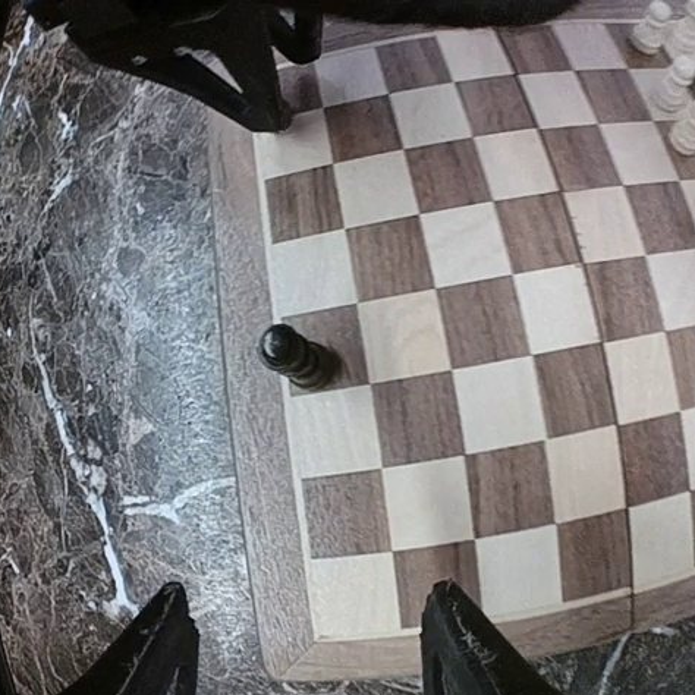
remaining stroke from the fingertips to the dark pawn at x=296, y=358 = 6.8 centimeters
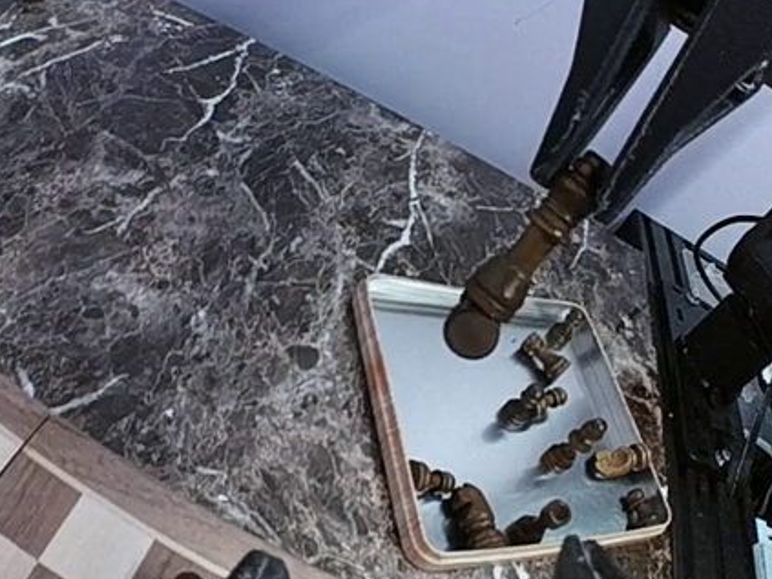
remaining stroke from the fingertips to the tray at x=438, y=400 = 20.5 centimeters
